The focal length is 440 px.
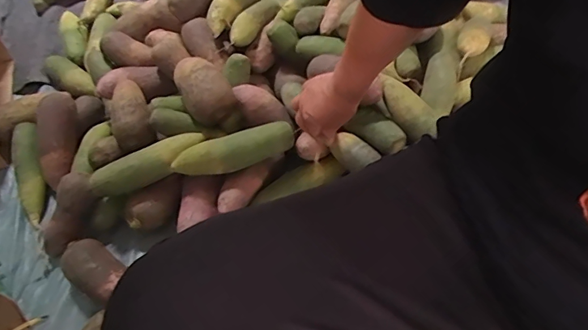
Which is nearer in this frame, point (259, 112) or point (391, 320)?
point (391, 320)

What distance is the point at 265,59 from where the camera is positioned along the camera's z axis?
89.2 cm

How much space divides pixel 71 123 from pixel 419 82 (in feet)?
2.215

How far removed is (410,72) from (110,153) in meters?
0.565

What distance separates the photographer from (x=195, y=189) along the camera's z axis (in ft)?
2.421

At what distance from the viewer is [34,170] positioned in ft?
2.616

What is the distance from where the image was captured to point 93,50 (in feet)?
3.201

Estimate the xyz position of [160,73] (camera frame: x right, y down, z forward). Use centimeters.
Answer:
(-28.0, -19.1, 91.4)

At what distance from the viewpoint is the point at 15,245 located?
0.766m

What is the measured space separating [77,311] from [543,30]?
0.724 m

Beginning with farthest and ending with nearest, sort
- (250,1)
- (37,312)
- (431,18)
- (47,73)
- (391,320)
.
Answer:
1. (47,73)
2. (250,1)
3. (37,312)
4. (431,18)
5. (391,320)

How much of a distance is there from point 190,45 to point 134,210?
0.369 meters

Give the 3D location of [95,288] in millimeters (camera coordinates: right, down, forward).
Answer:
(-287, 179, 635)

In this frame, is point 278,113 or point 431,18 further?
point 278,113

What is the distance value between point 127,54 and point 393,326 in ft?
2.692

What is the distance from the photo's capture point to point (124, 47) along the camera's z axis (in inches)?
36.58

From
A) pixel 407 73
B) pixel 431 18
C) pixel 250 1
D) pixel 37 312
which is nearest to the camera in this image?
pixel 431 18

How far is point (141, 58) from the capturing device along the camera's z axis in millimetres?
930

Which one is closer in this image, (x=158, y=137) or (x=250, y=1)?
(x=158, y=137)

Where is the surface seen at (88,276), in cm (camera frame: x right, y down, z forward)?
(-30.2, 16.4, 64.4)

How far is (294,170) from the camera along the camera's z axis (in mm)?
774

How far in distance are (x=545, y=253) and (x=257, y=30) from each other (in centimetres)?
74.1

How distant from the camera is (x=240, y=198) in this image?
72.5 cm
